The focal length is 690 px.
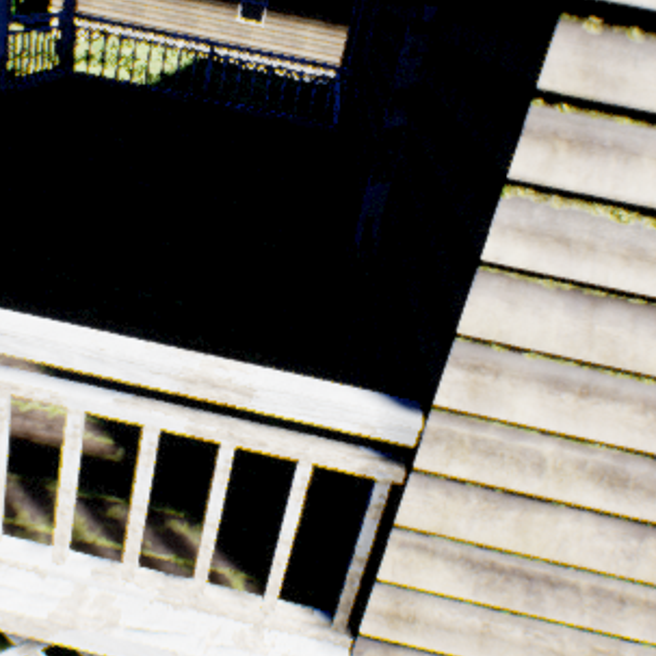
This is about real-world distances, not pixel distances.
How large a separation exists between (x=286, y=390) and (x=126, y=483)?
1384mm

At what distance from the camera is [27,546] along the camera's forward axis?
261 centimetres

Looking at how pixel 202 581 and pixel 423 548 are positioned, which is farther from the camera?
pixel 202 581

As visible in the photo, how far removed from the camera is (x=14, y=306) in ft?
14.1

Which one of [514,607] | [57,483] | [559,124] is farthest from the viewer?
[57,483]

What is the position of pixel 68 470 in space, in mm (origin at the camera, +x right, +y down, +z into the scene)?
(-908, 482, 2394)

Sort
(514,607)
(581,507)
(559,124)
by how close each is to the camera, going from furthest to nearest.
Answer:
(514,607), (581,507), (559,124)

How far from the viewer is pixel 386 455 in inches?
94.0

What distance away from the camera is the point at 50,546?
104 inches

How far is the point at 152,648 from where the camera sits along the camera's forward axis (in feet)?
8.16

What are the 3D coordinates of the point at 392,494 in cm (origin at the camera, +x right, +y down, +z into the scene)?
(20, 54, 246)

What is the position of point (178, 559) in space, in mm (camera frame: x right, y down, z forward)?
(-628, 924, 2923)

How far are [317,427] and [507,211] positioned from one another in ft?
7.62

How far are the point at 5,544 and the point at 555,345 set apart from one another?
2.06 metres

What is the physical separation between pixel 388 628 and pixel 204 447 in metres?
1.38

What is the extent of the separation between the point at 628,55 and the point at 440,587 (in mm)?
1735

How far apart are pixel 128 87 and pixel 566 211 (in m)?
10.9

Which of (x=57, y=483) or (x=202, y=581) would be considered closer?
(x=202, y=581)

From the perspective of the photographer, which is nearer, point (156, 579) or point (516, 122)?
point (516, 122)

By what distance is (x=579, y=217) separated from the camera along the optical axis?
189 centimetres

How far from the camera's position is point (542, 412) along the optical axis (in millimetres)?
2158

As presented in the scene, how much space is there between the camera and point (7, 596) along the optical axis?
247cm

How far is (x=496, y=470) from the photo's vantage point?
2.26 meters
